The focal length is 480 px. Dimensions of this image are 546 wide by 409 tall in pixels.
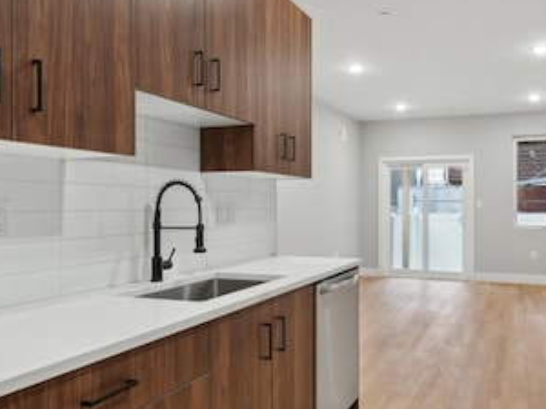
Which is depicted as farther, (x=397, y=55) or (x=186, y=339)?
(x=397, y=55)

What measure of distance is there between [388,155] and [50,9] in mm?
6959

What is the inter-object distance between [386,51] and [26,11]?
3.68 meters

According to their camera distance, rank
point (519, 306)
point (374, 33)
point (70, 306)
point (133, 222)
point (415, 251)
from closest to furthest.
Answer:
point (70, 306)
point (133, 222)
point (374, 33)
point (519, 306)
point (415, 251)

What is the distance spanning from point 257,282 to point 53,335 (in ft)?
3.65

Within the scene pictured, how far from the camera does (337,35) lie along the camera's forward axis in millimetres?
4168

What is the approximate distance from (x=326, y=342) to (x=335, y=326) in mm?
118

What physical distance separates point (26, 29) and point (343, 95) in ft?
17.3

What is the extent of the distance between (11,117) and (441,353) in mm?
3467

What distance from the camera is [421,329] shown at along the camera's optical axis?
14.8 ft

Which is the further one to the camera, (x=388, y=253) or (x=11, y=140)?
(x=388, y=253)

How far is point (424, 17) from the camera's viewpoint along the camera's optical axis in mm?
3606

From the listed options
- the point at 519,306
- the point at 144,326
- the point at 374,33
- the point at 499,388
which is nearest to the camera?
the point at 144,326

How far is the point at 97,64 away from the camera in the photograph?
1.62 m

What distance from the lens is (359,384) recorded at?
122 inches

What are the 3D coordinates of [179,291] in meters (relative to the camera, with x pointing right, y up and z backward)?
(-0.39, -0.39, -2.26)

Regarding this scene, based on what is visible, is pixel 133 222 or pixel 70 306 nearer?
pixel 70 306

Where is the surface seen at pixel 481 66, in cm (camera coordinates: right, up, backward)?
(222, 147, -474)

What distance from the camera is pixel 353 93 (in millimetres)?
6213

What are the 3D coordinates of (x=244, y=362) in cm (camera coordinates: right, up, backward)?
(-8, -56, -177)

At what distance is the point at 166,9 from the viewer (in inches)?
73.6

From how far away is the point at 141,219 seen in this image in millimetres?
2276

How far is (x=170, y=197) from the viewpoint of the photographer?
2.46 meters
